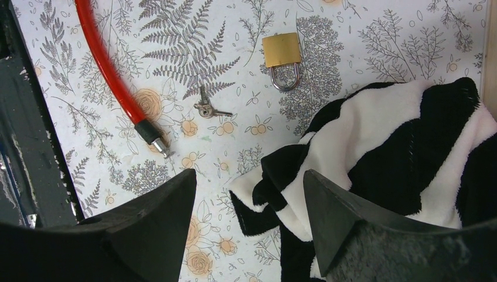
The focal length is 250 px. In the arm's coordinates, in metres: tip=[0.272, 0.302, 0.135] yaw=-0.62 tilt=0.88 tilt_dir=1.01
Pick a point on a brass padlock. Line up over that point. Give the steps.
Brass padlock: pixel (280, 45)
Going straight down, the gripper lands at: (259, 160)
Error right in the picture ≈ 0.022 m
Error up in the picture ≈ 0.120 m
Picture right, in the arm's axes = (cos(yaw), sin(yaw)) = (cos(-0.62), sin(-0.62)) = (0.814, -0.581)
Picture up, in the arm's axes = (-sin(yaw), cos(yaw)) = (0.581, 0.814)
Move = error right × picture right + error up × picture up = 0.022 × (0.814, -0.581) + 0.120 × (0.581, 0.814) = (0.088, 0.085) m
Goal = tip + move = (0.272, 0.302) + (0.088, 0.085) = (0.360, 0.387) m
Length of the move = √(0.088² + 0.085²) = 0.122 m
Lined up to begin with (within 0.02 m)? 0.122 ≥ 0.02, so no
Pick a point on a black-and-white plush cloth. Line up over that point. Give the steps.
Black-and-white plush cloth: pixel (399, 141)
Going straight down, the gripper lands at: (259, 160)
Error right in the picture ≈ 0.105 m
Error up in the picture ≈ 0.021 m
Picture right, in the arm's axes = (cos(yaw), sin(yaw)) = (cos(-0.62), sin(-0.62)) = (0.814, -0.581)
Picture up, in the arm's axes = (-sin(yaw), cos(yaw)) = (0.581, 0.814)
Move = error right × picture right + error up × picture up = 0.105 × (0.814, -0.581) + 0.021 × (0.581, 0.814) = (0.098, -0.044) m
Goal = tip + move = (0.272, 0.302) + (0.098, -0.044) = (0.370, 0.258) m
Length of the move = √(0.098² + (-0.044)²) = 0.107 m
Lined up to begin with (within 0.02 m)? 0.107 ≥ 0.02, so no
